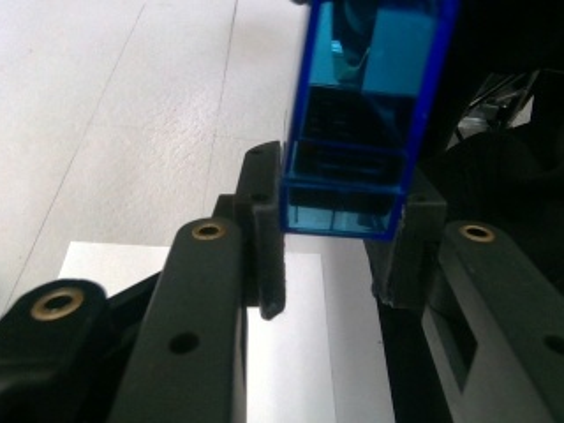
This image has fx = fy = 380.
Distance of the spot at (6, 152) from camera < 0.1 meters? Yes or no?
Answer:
No
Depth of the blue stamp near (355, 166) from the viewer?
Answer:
Around 8.7 centimeters
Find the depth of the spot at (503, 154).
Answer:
Around 32.1 centimeters
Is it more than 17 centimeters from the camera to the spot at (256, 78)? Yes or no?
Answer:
Yes
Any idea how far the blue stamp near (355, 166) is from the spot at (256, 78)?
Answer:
Around 28.7 centimeters
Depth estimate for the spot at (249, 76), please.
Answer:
Around 34.9 centimeters
